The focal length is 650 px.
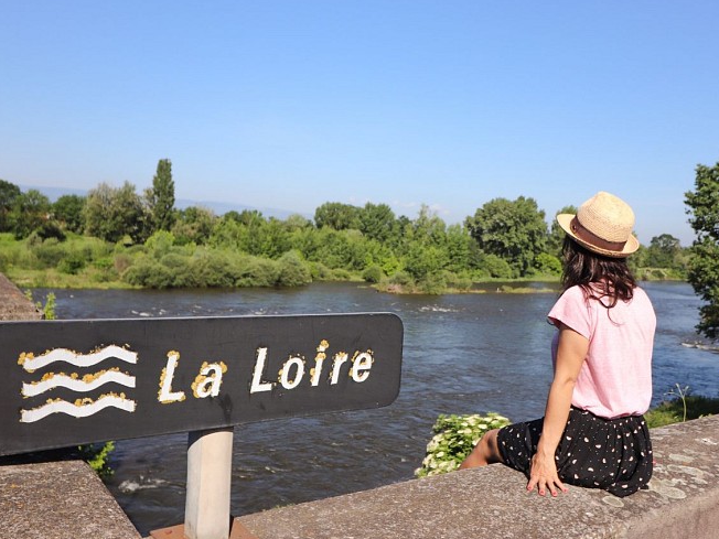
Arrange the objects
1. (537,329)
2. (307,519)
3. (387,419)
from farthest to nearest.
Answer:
(537,329), (387,419), (307,519)

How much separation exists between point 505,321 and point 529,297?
15884mm

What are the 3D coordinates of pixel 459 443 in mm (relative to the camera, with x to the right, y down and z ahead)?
(748, 1306, 4867)

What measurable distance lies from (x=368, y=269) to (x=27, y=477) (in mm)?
53529

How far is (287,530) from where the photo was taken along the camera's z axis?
172 cm

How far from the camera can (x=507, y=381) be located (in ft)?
64.8

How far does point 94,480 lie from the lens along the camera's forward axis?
1.80 meters

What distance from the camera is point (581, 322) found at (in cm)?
217

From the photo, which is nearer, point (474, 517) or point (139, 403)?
point (139, 403)

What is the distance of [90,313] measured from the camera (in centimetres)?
2741

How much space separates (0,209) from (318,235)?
29994 mm

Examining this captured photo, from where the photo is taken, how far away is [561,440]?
7.28 ft

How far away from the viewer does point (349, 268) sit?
57595mm

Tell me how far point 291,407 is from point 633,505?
44.2 inches

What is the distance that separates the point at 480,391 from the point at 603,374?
16.4m

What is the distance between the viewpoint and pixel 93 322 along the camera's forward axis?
4.49ft

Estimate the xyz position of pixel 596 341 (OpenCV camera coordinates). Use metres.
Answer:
(0.80, 0.24, 2.19)

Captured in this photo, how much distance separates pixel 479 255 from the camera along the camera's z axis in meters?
66.1

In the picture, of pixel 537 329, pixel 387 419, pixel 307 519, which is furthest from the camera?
pixel 537 329

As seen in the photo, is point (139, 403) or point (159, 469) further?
point (159, 469)

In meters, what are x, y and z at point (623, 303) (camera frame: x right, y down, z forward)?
(0.91, 0.12, 2.23)

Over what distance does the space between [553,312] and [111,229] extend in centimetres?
5822

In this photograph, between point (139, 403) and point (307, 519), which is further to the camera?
point (307, 519)
